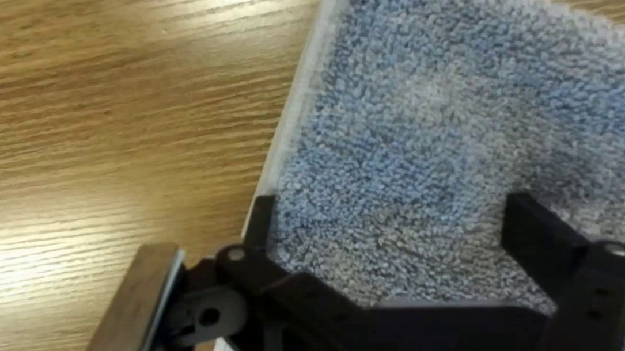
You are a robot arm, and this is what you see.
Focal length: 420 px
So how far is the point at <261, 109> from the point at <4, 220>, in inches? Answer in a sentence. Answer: Measured point to point, the point at <261, 109> and the point at <4, 220> are 5.6 inches apart.
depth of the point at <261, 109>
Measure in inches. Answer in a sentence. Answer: In this image, the depth of the point at <261, 109> is roughly 7.0 inches.
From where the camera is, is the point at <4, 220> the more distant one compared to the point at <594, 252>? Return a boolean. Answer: true
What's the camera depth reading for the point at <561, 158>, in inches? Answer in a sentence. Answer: The depth of the point at <561, 158> is 6.3 inches.
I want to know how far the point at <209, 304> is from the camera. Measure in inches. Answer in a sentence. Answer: The depth at the point at <209, 304> is 4.4 inches.
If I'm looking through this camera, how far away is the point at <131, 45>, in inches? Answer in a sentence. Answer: Judging by eye, the point at <131, 45> is 7.2 inches from the camera.
